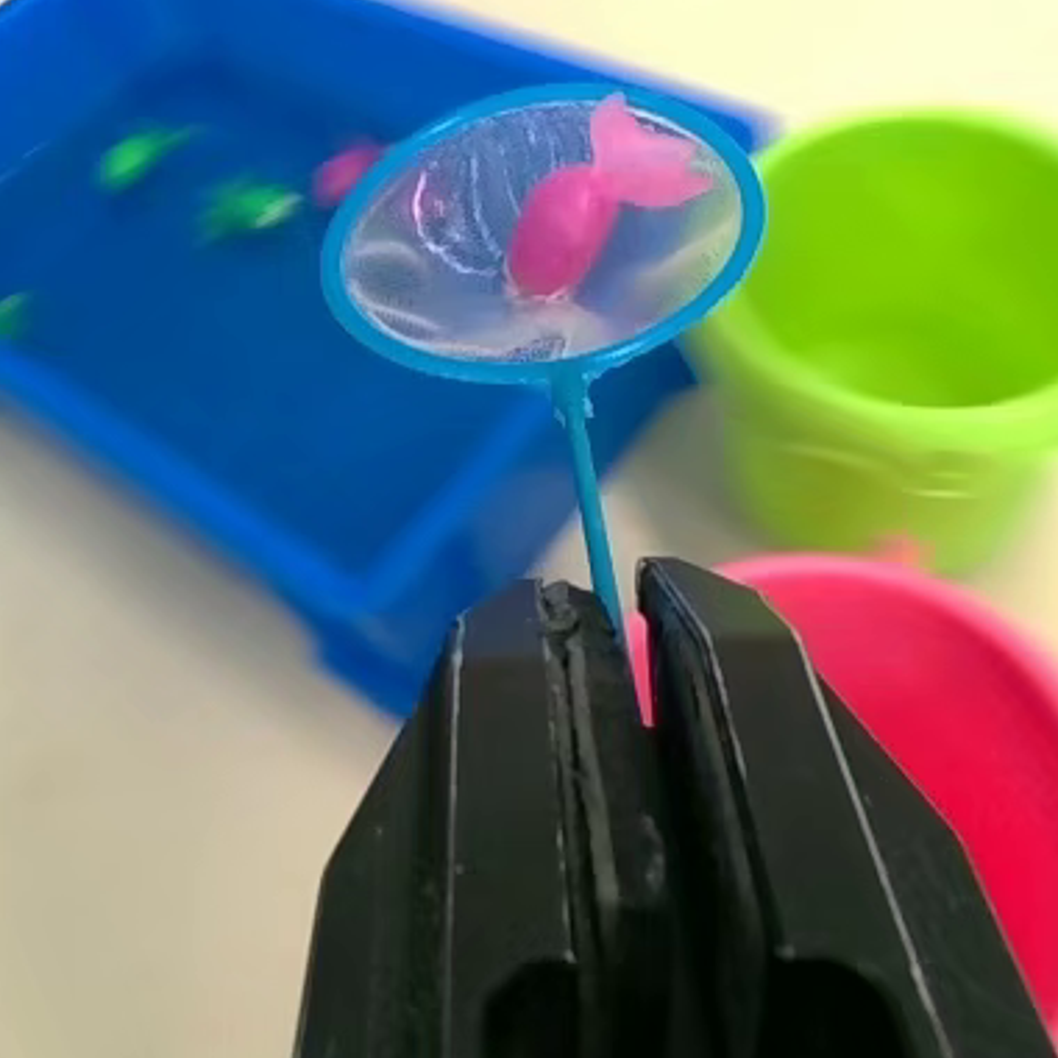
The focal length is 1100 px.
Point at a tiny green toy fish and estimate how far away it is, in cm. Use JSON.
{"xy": [135, 154], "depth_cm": 44.7}
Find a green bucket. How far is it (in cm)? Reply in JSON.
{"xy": [950, 310], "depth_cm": 31.4}
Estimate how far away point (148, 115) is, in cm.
46.2
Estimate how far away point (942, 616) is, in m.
0.21
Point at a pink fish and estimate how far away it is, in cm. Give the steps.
Location: (641, 168)
Opposite edges: (508, 254), (666, 136)
Apparent span = √((666 - 508)² + (254 - 136)²) = 197 px
True span ≈ 3.3 cm
Distance = focal length · true span / apparent span = 1100 · 3.3 / 197 = 18.4 cm
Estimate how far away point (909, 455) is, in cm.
24.2
